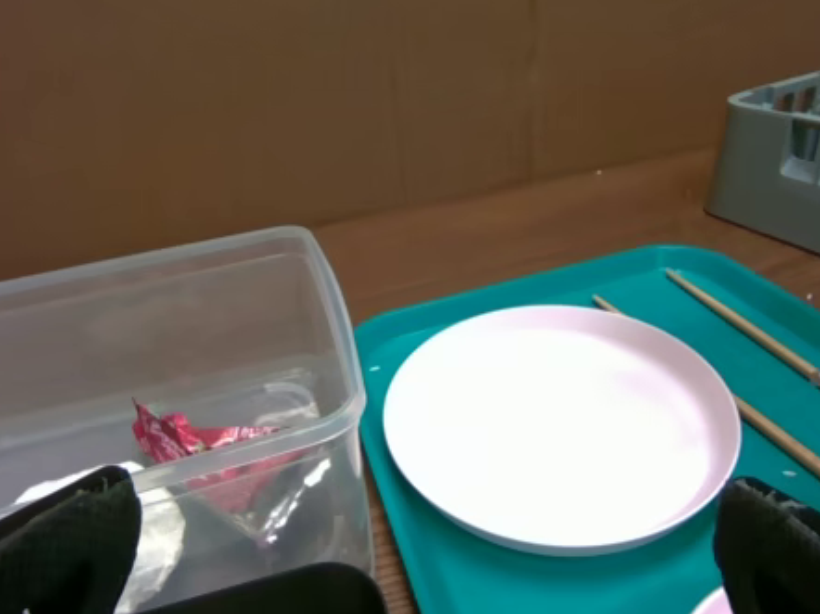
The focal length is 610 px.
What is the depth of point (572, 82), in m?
0.63
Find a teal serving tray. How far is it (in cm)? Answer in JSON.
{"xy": [479, 581], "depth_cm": 26.6}
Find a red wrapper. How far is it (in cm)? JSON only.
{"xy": [171, 440], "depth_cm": 34.1}
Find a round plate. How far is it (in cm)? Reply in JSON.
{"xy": [563, 425], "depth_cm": 33.7}
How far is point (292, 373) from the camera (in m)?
0.39
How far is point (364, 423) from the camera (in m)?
0.35
